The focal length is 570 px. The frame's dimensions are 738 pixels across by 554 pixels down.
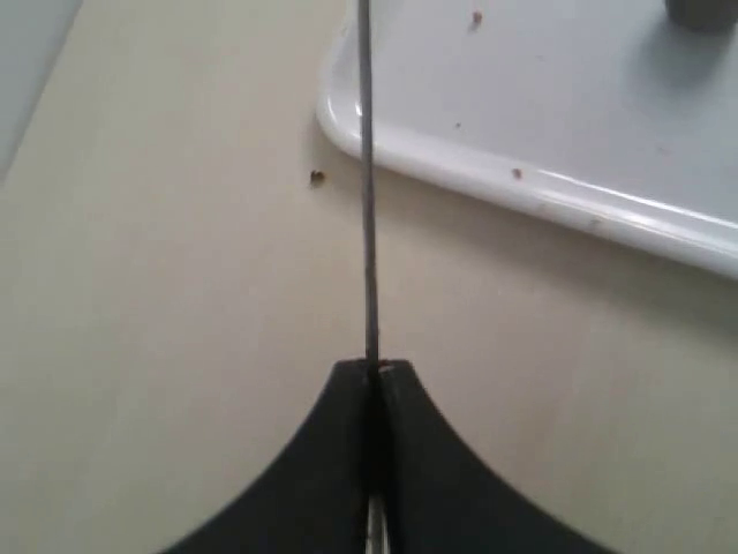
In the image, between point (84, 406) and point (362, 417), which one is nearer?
point (362, 417)

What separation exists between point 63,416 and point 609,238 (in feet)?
0.733

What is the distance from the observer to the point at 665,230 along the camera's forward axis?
17.2 centimetres

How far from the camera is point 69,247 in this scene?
26.0cm

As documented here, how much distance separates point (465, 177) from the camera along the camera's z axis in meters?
0.198

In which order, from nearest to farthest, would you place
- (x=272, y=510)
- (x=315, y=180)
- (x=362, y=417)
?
(x=272, y=510), (x=362, y=417), (x=315, y=180)

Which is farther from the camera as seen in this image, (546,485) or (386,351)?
(386,351)

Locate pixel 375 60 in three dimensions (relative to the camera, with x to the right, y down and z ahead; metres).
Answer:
(0.003, -0.076, 0.227)

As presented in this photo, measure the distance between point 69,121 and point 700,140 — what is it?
0.886 feet

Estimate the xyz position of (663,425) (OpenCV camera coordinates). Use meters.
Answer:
(0.087, 0.051, 0.168)

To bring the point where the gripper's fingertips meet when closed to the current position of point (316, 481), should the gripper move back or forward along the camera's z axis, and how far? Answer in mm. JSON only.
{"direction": "back", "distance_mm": 46}

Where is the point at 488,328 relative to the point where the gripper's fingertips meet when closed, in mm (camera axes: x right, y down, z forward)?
(39, -6, 71)

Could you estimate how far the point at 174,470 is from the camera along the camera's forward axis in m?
0.217

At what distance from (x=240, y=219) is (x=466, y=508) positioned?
0.183m

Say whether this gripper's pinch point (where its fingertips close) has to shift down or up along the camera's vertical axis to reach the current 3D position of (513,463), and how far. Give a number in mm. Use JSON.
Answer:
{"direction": "down", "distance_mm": 35}

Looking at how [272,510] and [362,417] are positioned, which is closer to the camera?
[272,510]

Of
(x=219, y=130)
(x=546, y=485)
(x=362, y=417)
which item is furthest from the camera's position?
(x=219, y=130)

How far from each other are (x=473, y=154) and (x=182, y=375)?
141mm

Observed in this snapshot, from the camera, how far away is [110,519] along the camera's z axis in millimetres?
221

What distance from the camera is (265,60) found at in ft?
0.815

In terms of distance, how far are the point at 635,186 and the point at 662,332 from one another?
47 mm

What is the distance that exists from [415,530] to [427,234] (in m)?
0.149

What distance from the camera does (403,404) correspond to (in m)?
0.095

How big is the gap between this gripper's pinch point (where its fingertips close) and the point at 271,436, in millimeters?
101

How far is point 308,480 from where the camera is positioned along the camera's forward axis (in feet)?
0.241

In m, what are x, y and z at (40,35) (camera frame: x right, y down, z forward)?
(-0.166, -0.110, 0.292)

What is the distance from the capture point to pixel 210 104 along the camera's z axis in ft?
0.830
